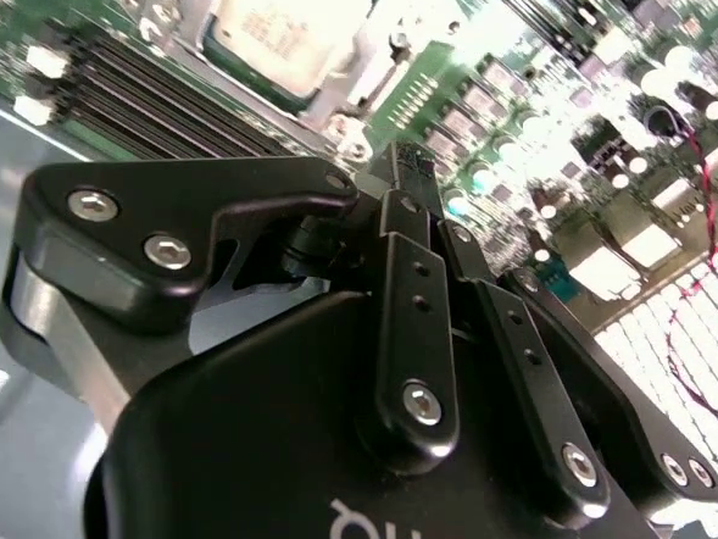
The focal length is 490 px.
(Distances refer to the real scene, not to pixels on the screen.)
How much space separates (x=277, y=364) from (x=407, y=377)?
19 mm

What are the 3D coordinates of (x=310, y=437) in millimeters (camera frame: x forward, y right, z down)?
(65, -6, 22)

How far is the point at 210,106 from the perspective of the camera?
0.606 feet

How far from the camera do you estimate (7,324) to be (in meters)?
0.082

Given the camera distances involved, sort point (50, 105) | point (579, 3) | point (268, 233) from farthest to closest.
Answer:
1. point (50, 105)
2. point (579, 3)
3. point (268, 233)

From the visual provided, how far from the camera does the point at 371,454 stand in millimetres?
66

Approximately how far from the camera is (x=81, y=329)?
0.070 metres

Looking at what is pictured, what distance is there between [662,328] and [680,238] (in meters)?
0.038

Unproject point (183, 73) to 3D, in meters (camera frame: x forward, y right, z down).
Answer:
(0.178, -0.065, -0.072)

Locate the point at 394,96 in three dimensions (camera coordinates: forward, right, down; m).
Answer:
(0.181, 0.013, -0.065)

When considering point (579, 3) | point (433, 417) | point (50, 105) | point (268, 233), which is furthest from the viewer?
point (50, 105)

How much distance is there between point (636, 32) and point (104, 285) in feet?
0.585

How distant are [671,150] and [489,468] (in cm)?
17.2

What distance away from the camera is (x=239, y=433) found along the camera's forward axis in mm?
60

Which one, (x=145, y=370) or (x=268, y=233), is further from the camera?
(x=268, y=233)

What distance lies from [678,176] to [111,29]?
21.6cm

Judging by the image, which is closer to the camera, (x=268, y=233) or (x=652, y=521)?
(x=652, y=521)

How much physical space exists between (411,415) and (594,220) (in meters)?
0.168

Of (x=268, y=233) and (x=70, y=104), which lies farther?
(x=70, y=104)

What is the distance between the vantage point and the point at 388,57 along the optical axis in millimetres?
167

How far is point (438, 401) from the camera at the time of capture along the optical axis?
71 millimetres

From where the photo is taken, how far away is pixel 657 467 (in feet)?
0.288

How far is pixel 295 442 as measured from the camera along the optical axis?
0.063 meters
